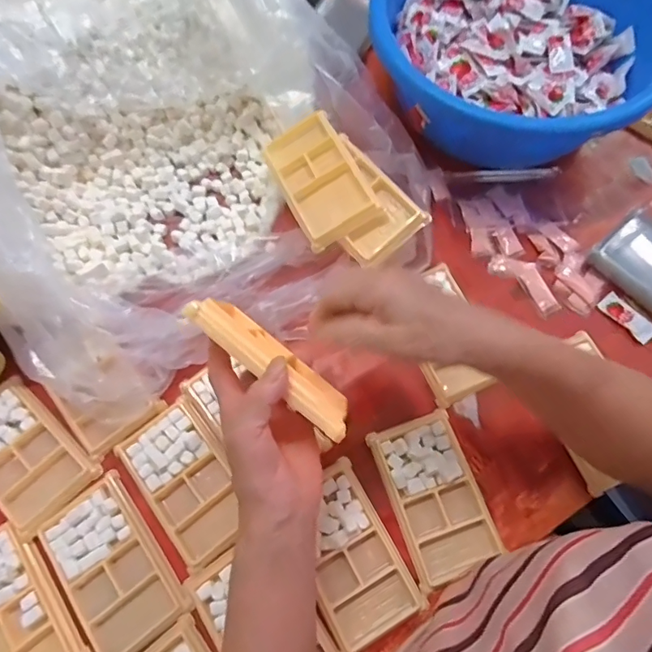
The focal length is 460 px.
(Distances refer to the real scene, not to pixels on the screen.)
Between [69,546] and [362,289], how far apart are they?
1.107 ft

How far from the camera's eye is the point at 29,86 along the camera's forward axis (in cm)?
45.9

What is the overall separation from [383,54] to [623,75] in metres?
0.28

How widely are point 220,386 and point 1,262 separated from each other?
21.6cm

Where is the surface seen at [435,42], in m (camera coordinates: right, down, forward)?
(0.123, -0.319, 0.515)

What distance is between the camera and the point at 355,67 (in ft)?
1.56

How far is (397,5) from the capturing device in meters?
0.52

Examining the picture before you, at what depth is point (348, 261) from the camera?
458 millimetres

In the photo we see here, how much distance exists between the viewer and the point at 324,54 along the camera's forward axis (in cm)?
47.0

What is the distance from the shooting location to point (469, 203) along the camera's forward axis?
0.52 m

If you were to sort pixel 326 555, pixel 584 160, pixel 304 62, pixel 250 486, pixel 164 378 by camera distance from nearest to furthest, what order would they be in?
pixel 250 486 < pixel 326 555 < pixel 164 378 < pixel 304 62 < pixel 584 160

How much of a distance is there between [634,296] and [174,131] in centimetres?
54.3

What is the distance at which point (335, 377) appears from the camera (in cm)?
45.3

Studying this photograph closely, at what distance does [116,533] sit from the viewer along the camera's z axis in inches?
15.60

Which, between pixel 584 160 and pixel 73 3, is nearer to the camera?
pixel 73 3

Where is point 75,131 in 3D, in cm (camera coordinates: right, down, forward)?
(-27.3, -21.2, 49.9)

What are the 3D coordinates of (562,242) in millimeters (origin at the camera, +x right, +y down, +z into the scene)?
(261, -92, 504)

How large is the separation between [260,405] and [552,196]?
1.416 ft

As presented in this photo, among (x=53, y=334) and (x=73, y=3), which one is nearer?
(x=53, y=334)

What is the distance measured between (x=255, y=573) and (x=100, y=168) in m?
0.46

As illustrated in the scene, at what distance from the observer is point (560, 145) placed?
45.7cm

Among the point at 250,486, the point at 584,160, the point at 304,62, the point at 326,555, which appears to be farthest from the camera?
the point at 584,160
